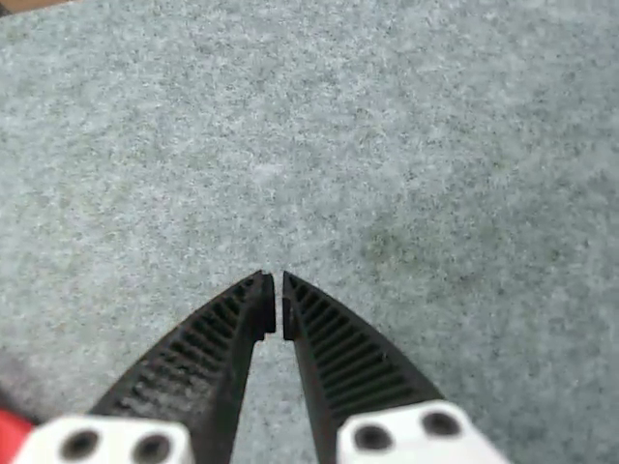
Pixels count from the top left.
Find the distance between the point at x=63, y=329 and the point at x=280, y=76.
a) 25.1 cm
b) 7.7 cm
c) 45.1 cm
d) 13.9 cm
d)
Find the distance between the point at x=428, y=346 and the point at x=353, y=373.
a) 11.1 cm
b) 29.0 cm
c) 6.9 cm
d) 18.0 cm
c)
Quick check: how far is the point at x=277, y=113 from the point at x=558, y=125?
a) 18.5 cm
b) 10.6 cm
b)
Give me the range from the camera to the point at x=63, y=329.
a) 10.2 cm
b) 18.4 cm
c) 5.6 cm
b)
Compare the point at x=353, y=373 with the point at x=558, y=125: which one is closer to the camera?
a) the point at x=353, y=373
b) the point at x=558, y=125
a)
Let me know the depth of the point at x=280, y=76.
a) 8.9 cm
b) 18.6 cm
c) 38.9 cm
b)
